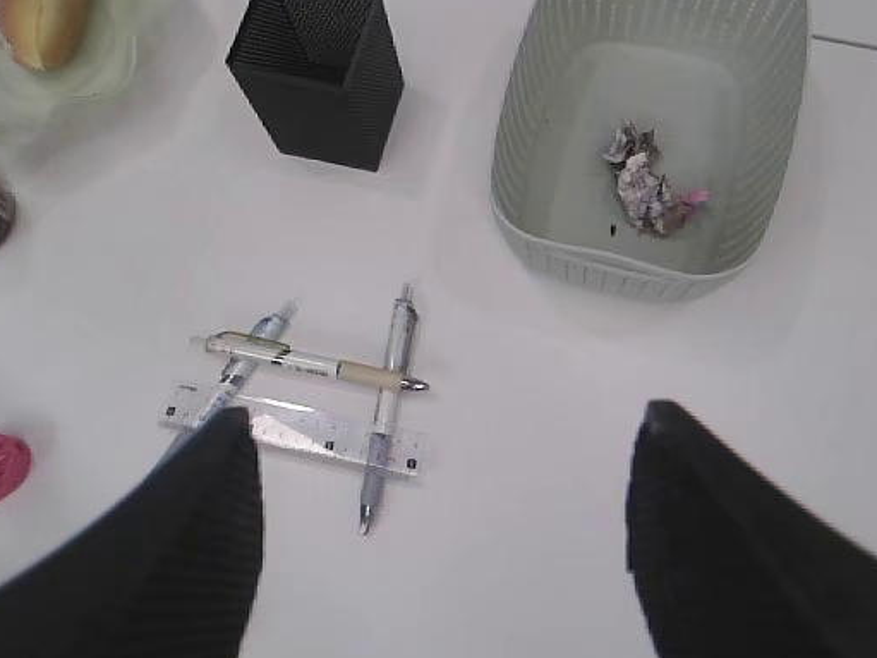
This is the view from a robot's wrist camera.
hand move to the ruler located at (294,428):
Left 8.2 cm; down 23.3 cm; forward 32.0 cm
